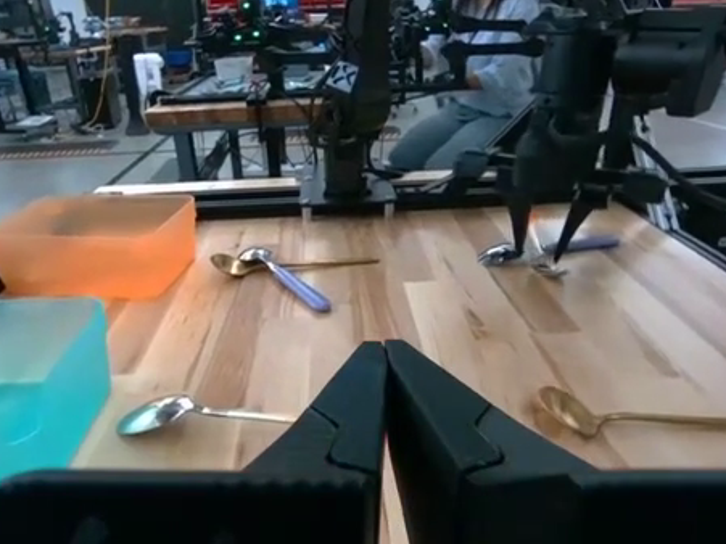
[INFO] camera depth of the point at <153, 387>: 37 centimeters
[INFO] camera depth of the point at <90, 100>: 488 centimeters
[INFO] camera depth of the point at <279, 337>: 43 centimeters
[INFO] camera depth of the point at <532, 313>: 46 centimeters
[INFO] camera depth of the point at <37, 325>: 36 centimeters
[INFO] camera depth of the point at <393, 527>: 27 centimeters
